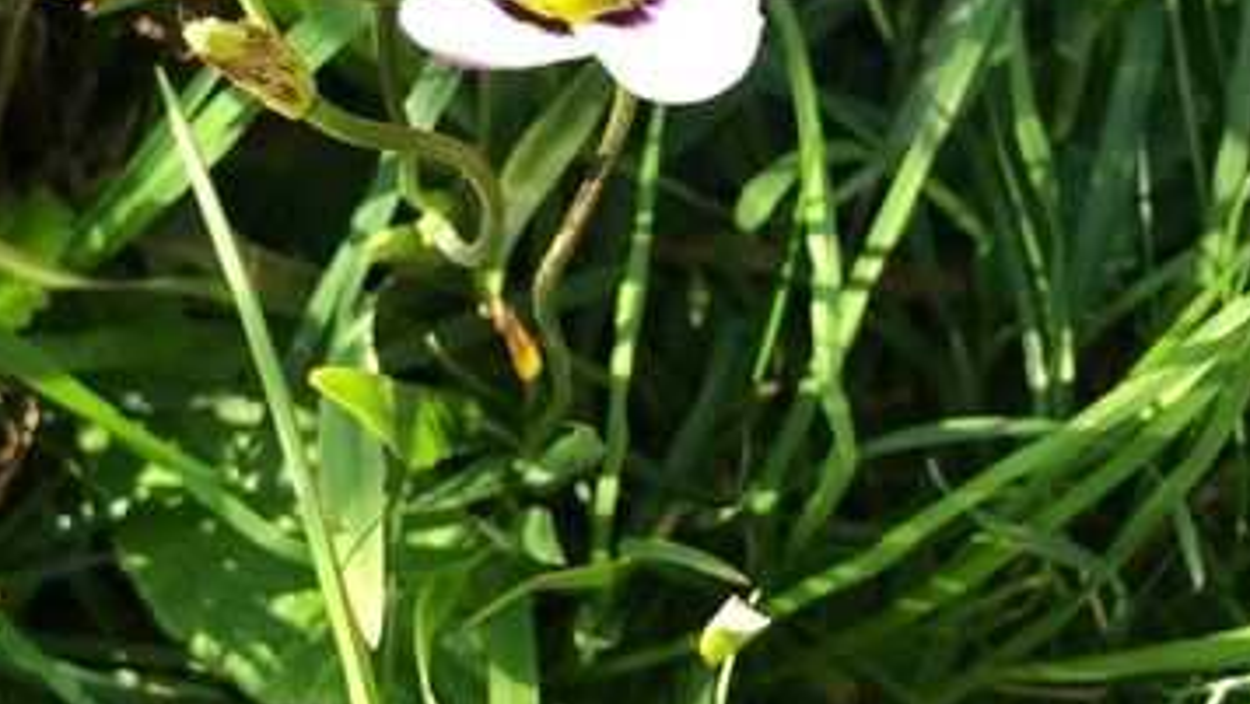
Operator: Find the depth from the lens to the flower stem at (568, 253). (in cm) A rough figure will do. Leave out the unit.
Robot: 34
